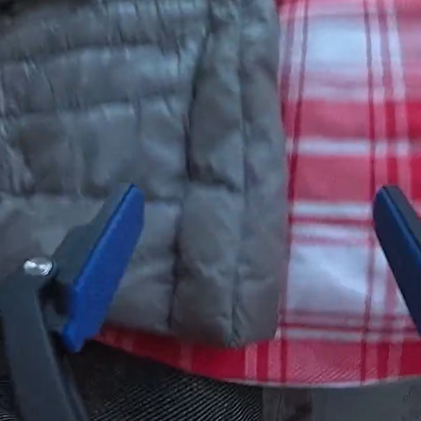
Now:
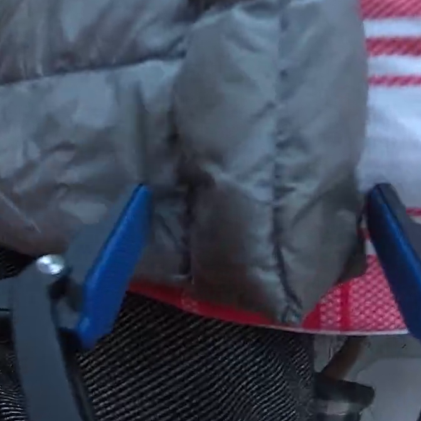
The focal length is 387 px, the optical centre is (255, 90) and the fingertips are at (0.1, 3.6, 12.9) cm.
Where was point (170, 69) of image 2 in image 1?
[171, 209]
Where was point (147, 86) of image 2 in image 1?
[157, 218]
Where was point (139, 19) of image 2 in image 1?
[153, 174]
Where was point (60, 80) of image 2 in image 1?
[96, 203]
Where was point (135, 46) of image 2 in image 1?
[149, 190]
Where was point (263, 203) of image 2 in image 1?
[227, 287]
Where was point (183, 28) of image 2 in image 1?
[180, 185]
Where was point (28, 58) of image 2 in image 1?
[69, 181]
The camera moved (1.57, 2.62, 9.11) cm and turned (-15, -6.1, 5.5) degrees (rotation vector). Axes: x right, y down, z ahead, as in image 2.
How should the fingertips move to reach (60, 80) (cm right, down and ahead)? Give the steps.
In image 1: (96, 203)
Lens distortion: large, but it mostly cancels out here
With the camera's turn undone = (96, 203) rotated by (15, 6.1, -5.5) degrees = (154, 108)
Shift in x = 154 - 60 = 94 px
Pixels from centre = 154 - 255 = -101 px
Depth = (focal length * move right - pixels from centre * move ahead) / shift = (387 * 1.57 - (-101) * 9.11) / 94 = (607.59 - (-920.11)) / 94 = 1527.7 / 94 = 16.3 cm
Right of the camera ≈ -9.0 cm
Down from the camera ≈ -0.5 cm
From the fingertips = (right, down, depth) - fingertips = (-9.0, -0.5, 16.3) - (0.1, 3.6, 12.9) = (-9.1, -4.1, 3.4) cm
If I closed now, would that point be between the fingertips? no
